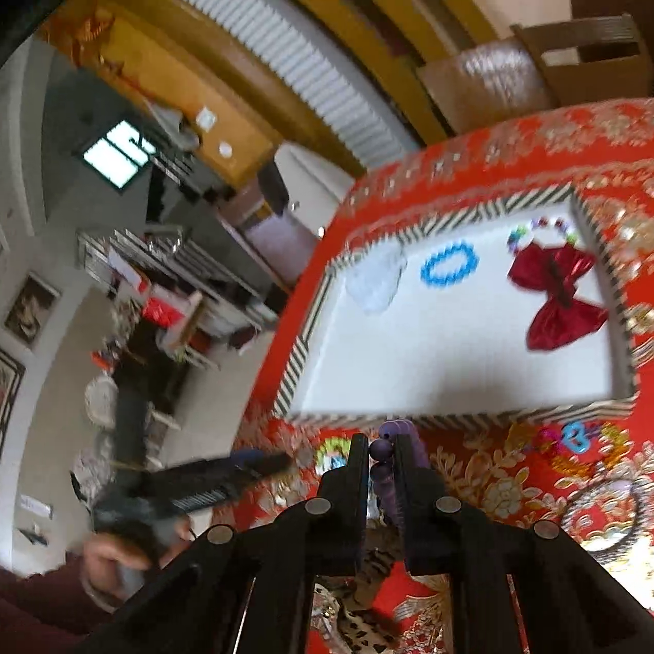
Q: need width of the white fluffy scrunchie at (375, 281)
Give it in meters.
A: It measures about 0.056 meters.
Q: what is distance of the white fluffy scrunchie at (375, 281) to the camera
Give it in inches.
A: The depth is 13.2 inches.
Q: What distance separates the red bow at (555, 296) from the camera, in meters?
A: Approximately 0.214 meters.
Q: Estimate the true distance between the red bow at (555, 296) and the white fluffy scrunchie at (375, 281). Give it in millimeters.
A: Approximately 189 millimeters.
